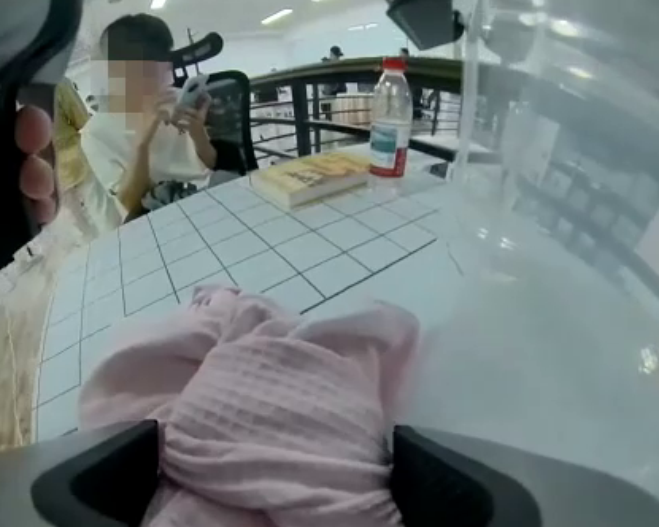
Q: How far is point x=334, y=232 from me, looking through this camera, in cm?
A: About 34.3 centimetres.
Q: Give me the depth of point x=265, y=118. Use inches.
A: Maybe 46.6 inches.
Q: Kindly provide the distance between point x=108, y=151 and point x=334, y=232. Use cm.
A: About 71.7 centimetres apart.
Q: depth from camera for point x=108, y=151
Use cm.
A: About 50.3 centimetres from the camera.
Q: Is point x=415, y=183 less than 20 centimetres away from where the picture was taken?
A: no
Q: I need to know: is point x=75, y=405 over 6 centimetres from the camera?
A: yes
